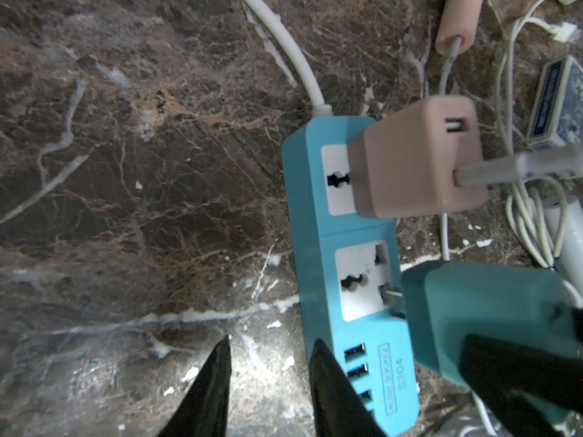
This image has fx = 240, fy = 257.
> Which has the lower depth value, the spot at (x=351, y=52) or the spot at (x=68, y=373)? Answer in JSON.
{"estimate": "spot at (x=68, y=373)"}
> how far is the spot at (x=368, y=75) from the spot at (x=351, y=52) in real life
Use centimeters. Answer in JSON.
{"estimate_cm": 1.9}
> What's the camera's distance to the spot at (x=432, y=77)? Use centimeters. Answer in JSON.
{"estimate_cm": 20.6}
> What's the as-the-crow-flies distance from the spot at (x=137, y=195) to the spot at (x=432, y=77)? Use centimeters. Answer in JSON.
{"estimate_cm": 23.0}
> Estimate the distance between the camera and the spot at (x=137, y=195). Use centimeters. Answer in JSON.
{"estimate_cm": 11.4}
